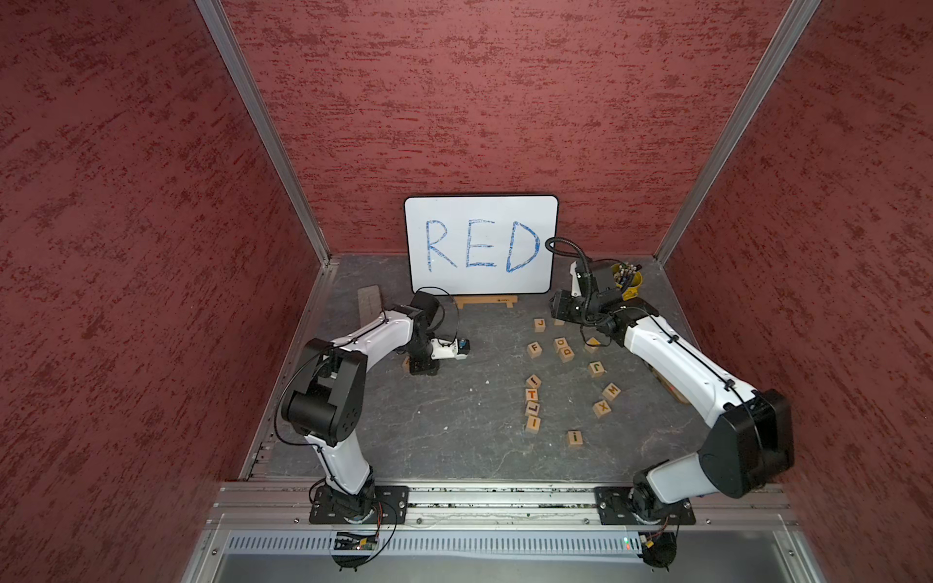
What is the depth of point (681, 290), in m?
1.169
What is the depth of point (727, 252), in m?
0.954
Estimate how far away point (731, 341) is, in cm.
93.1
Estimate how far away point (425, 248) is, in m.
0.991
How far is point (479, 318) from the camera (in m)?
1.069
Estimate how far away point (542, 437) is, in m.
0.852
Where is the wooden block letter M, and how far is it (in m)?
(612, 390), 0.899 m
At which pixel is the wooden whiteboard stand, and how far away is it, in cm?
(461, 300), 104.6 cm
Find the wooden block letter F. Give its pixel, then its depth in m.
(535, 350), 0.967 m
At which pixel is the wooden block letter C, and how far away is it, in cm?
(596, 369), 93.2 cm
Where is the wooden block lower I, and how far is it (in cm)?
(534, 422), 84.3 cm
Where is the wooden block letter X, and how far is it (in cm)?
(600, 409), 86.7 cm
